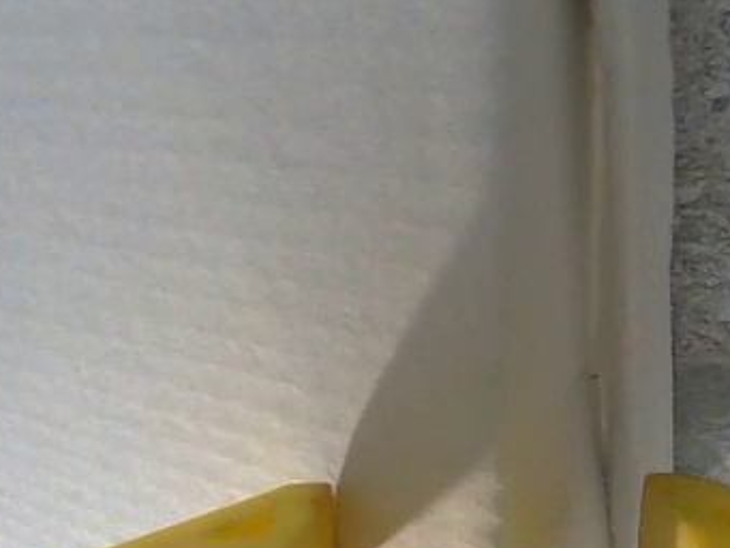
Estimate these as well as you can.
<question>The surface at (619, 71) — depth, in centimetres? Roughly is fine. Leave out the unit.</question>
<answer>9</answer>
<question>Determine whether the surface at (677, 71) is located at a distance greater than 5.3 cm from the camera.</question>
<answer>yes</answer>
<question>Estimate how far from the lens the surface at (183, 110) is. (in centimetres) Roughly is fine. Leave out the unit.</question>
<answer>11</answer>
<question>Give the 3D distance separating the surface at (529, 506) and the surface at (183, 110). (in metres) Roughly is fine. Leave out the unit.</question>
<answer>0.07</answer>
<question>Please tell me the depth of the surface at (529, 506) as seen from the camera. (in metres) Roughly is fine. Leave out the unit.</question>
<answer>0.10</answer>
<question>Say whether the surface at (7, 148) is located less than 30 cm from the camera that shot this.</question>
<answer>yes</answer>
